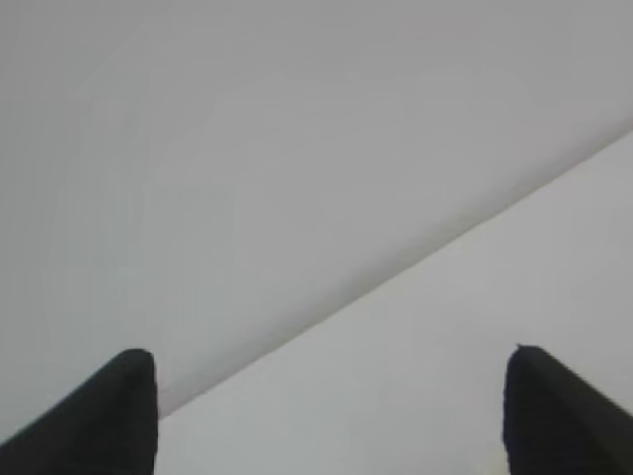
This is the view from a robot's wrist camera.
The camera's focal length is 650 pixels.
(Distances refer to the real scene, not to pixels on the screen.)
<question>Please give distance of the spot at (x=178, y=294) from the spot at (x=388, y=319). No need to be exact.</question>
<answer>My estimate is 15 cm.</answer>
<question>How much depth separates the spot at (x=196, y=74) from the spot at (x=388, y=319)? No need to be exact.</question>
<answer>Looks like 11 cm.</answer>
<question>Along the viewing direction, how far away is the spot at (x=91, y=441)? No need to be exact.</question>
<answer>I'd estimate 9 cm.</answer>
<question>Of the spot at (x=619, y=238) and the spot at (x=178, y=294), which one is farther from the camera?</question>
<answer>That's the spot at (x=619, y=238).</answer>
